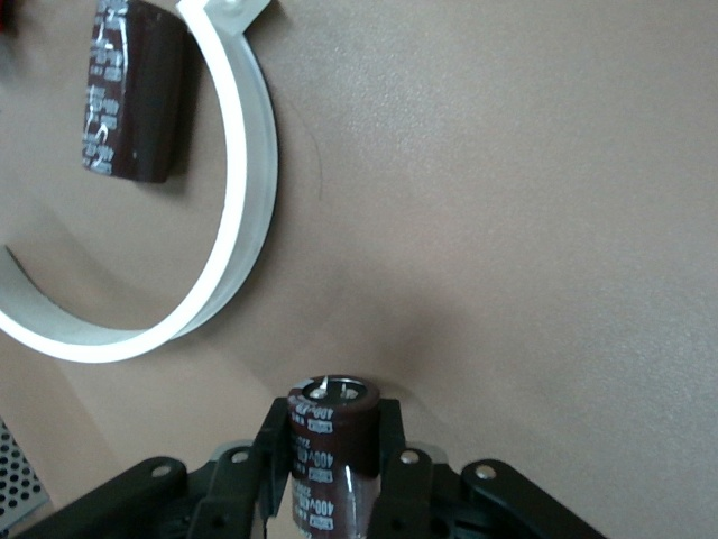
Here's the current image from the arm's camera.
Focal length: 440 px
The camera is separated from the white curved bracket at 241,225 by 6 in.
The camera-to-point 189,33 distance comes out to 7 in.
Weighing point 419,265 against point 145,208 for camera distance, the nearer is point 419,265.
